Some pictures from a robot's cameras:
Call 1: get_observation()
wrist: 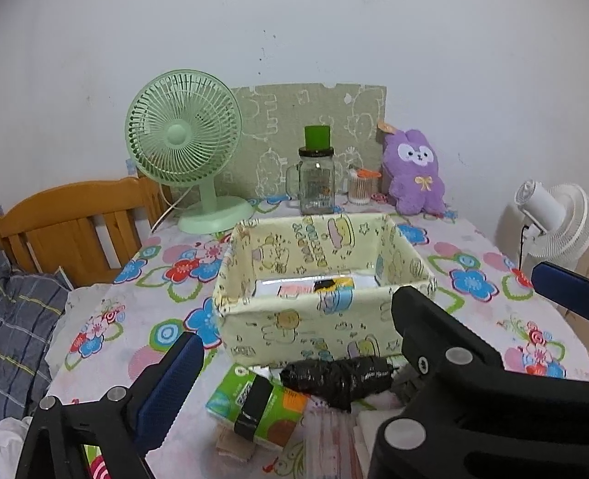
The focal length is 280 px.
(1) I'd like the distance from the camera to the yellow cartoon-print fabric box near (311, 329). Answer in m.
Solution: 0.236
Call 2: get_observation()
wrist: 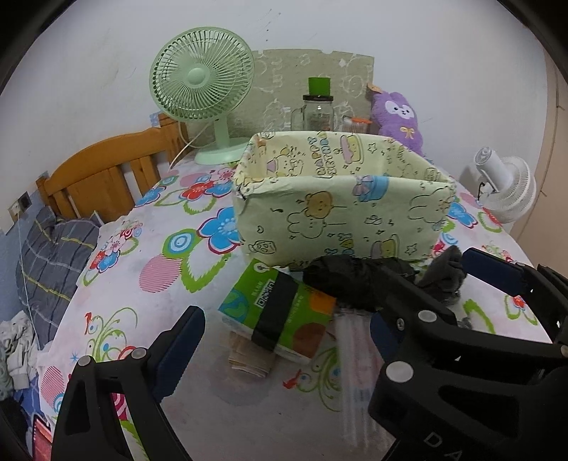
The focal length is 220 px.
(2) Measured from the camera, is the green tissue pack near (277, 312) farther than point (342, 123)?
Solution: Nope.
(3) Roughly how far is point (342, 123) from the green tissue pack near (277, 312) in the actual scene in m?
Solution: 0.570
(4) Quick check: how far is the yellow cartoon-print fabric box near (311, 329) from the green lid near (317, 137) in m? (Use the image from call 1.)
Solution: 0.414
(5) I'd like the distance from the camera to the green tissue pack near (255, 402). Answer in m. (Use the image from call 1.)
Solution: 0.204
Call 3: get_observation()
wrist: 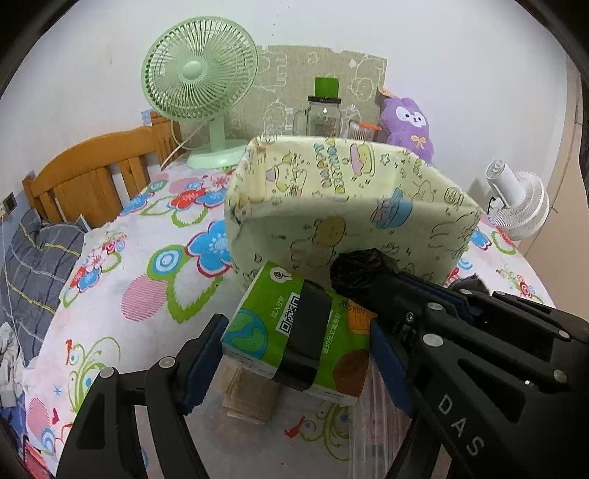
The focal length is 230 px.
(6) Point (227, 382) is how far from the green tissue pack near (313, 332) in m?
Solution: 0.074
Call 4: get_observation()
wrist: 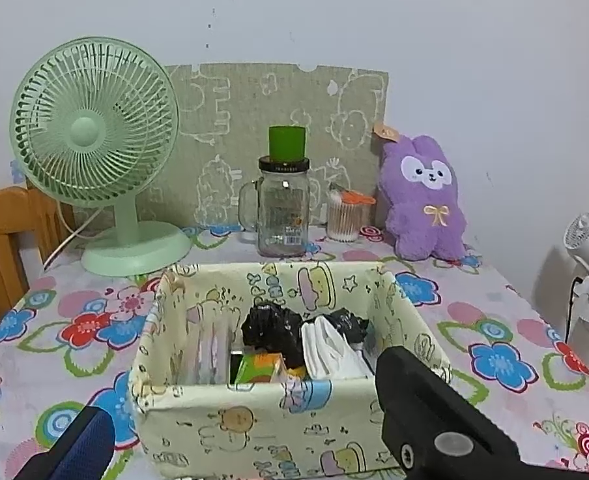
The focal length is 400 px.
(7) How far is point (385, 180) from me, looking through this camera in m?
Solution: 0.651
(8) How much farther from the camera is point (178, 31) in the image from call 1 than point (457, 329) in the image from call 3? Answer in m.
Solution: 0.454
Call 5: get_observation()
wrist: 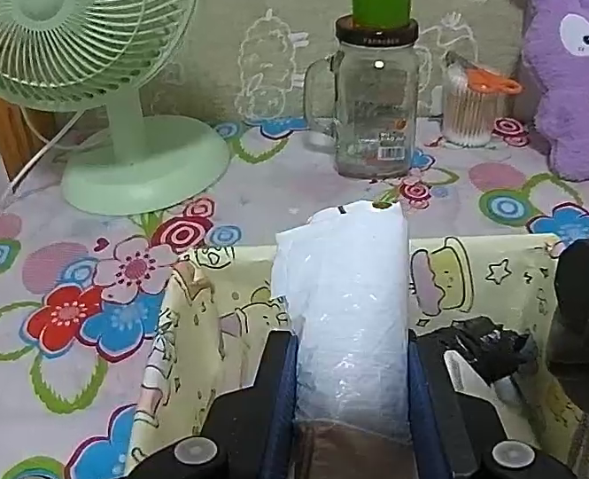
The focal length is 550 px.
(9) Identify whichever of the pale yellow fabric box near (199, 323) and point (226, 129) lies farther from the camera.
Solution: point (226, 129)
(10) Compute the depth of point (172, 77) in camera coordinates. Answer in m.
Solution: 0.601
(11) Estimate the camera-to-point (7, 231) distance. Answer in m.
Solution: 0.470
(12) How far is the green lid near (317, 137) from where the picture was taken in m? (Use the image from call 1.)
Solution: 0.539
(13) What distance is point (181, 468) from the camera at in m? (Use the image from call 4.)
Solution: 0.224
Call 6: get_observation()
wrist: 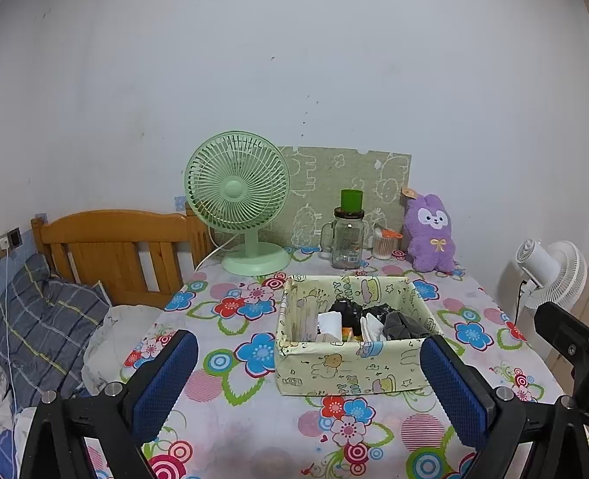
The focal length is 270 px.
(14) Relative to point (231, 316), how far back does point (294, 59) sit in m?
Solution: 0.143
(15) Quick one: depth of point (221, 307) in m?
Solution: 0.499
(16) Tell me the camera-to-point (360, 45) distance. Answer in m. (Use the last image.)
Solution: 0.585
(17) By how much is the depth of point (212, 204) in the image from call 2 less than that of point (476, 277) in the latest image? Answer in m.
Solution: 0.466
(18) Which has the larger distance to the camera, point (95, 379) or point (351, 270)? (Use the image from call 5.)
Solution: point (95, 379)
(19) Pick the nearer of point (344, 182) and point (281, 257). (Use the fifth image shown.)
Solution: point (281, 257)
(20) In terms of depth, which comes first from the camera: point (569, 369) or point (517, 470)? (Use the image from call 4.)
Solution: point (517, 470)
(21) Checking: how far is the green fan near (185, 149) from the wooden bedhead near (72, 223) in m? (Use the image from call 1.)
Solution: 0.599
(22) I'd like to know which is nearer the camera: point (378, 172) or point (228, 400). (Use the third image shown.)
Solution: point (228, 400)
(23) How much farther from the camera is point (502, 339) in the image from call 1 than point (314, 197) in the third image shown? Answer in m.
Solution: 0.137
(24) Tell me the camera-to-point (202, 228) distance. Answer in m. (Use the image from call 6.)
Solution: 0.747
